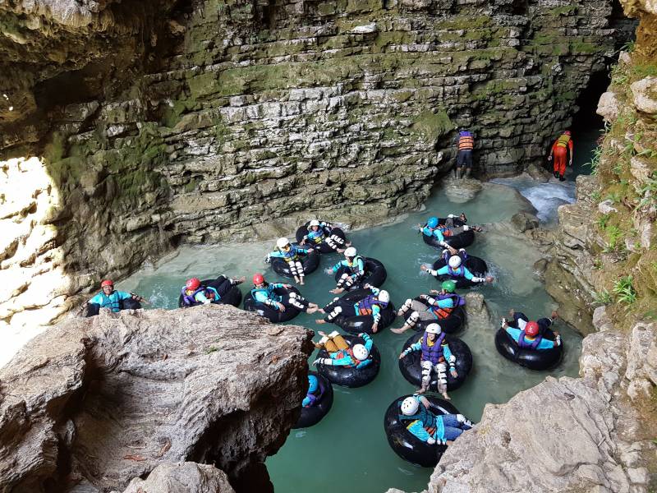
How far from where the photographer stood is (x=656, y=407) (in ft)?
11.6

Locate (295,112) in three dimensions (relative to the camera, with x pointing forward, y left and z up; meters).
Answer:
(12.26, 0.97, 3.90)

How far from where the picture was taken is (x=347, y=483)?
6484 mm

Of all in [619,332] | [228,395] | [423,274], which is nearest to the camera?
[228,395]

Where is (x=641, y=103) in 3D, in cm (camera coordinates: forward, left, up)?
(487, -361, 165)

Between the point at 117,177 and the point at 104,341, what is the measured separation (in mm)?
8980

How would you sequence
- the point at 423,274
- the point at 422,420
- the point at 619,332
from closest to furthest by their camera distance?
the point at 619,332 < the point at 422,420 < the point at 423,274

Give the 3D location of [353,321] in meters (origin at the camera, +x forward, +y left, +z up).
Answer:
(8.84, -0.52, -1.57)

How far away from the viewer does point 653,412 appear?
355 cm

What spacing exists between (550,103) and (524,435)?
13761mm

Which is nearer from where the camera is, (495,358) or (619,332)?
(619,332)

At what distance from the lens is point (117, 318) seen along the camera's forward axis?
374cm

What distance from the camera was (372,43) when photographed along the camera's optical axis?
499 inches

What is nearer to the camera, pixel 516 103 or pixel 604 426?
pixel 604 426

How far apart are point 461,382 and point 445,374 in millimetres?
344

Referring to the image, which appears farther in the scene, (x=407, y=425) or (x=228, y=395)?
(x=407, y=425)

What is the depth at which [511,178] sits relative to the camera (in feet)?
48.7

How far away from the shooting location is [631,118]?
6.08 m

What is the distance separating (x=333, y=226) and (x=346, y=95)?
391 cm

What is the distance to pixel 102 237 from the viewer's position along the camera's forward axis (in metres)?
11.0

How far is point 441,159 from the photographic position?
1338 centimetres

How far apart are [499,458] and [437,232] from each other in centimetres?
802

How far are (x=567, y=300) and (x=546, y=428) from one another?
219 inches
